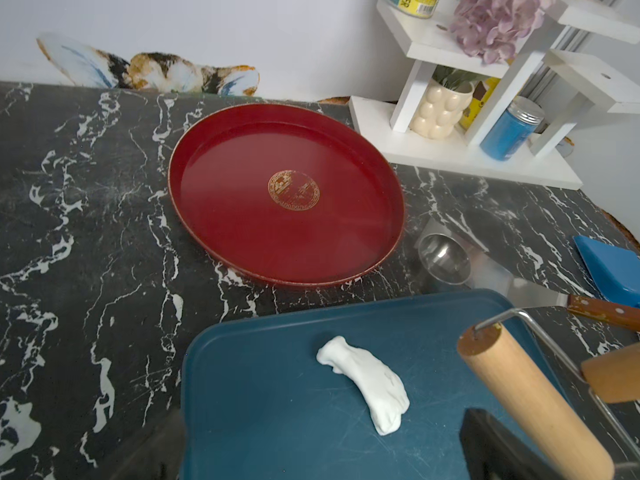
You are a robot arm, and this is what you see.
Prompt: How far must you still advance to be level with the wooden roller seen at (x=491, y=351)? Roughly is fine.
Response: around 5 cm

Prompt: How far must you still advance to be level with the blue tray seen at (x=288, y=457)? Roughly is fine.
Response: around 8 cm

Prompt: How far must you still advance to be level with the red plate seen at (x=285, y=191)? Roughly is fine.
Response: around 33 cm

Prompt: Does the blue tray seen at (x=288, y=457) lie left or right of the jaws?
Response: left

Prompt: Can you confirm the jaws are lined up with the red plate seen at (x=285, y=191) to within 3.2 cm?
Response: nope

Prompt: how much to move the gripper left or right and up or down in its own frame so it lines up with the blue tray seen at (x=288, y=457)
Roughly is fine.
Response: left: 3 cm, then down: 16 cm

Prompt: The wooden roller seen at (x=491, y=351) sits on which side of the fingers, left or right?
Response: right

